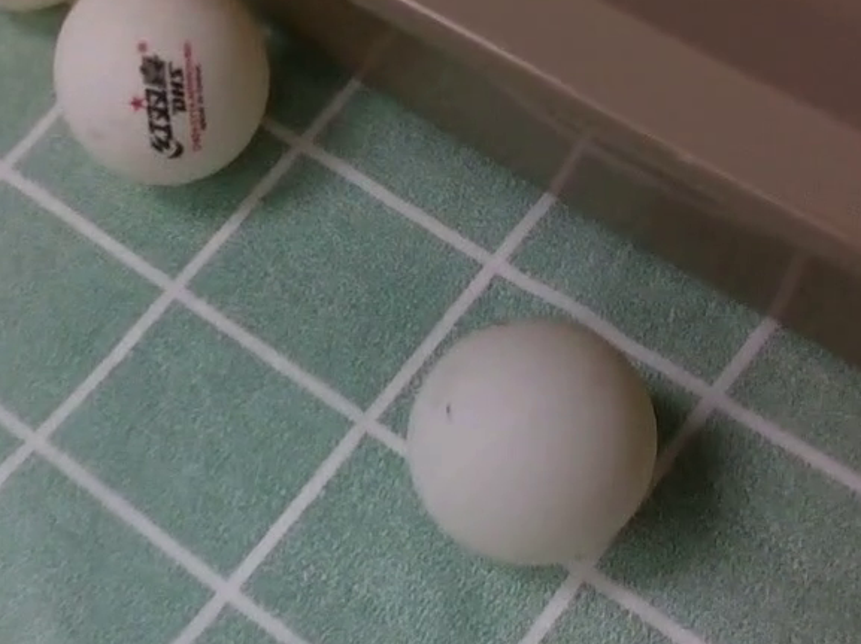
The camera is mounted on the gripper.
1. What's the plain ball at [531, 440]'s width?
approximately 0.039 metres
2. What's the z-distance of the logo ball at [158, 70] from the camera?
approximately 0.239 metres
3. Say the depth of the plain ball at [531, 440].
approximately 0.204 metres
